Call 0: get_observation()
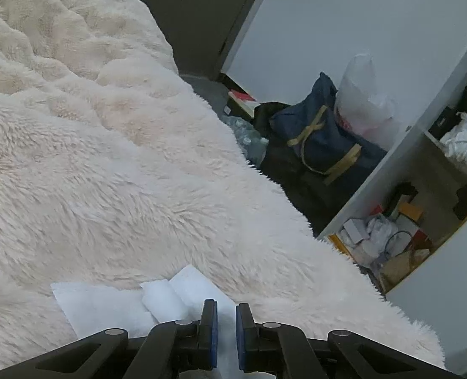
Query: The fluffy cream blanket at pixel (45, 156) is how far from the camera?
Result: The fluffy cream blanket at pixel (45, 156) has a depth from the camera of 16.7 centimetres.
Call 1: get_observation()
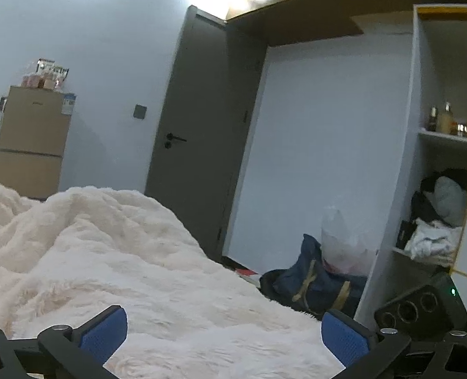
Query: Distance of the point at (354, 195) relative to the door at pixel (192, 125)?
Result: A string stretched from the door at pixel (192, 125) to the point at (354, 195) would measure 131.3 centimetres.
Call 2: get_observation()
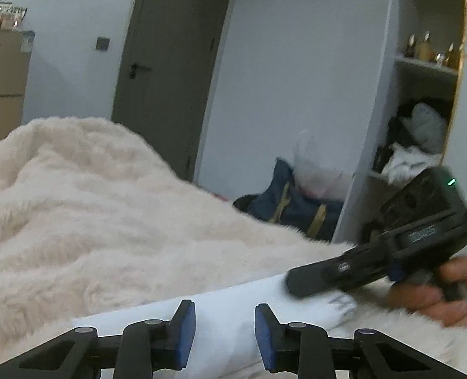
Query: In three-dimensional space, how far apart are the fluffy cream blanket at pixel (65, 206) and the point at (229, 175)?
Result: A string stretched from the fluffy cream blanket at pixel (65, 206) to the point at (229, 175) would measure 228.8 centimetres.
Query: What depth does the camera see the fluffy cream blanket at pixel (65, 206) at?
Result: In camera coordinates, the fluffy cream blanket at pixel (65, 206) has a depth of 26.5 centimetres.
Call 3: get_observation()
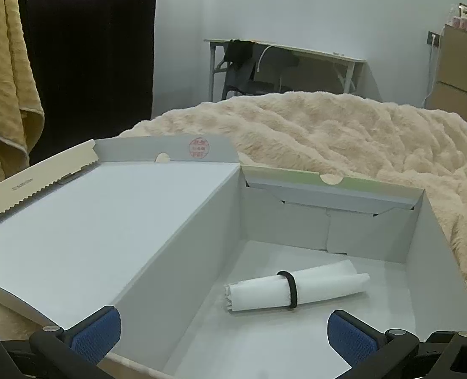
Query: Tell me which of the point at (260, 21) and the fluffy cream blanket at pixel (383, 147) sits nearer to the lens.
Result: For the point at (260, 21) versus the fluffy cream blanket at pixel (383, 147), closer to the camera is the fluffy cream blanket at pixel (383, 147).
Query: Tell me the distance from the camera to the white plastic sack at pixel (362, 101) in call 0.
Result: Looking through the camera, the white plastic sack at pixel (362, 101) in call 0 is about 129.2 centimetres away.
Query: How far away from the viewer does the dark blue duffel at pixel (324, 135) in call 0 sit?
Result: In camera coordinates, the dark blue duffel at pixel (324, 135) in call 0 has a depth of 133.1 centimetres.
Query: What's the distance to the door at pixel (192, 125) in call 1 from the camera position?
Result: The door at pixel (192, 125) in call 1 has a depth from the camera of 246.5 centimetres.
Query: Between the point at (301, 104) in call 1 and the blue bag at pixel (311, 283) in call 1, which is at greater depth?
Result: From the camera's viewpoint, the farther of the point at (301, 104) in call 1 and the blue bag at pixel (311, 283) in call 1 is the point at (301, 104) in call 1.
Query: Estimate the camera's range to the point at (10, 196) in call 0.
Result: Relative to the camera, the point at (10, 196) in call 0 sits at a depth of 13.9 centimetres.
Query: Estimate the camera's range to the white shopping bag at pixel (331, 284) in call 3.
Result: From the lens, the white shopping bag at pixel (331, 284) in call 3 is about 34.4 centimetres away.
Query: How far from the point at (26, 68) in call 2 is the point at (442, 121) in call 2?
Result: The vector from the point at (442, 121) in call 2 to the point at (26, 68) in call 2 has a length of 201.4 centimetres.
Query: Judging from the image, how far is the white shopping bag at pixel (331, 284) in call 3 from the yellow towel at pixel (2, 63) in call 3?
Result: The Euclidean distance from the white shopping bag at pixel (331, 284) in call 3 to the yellow towel at pixel (2, 63) in call 3 measures 115.8 centimetres.
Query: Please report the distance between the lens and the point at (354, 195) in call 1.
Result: The point at (354, 195) in call 1 is at a depth of 194.1 centimetres.
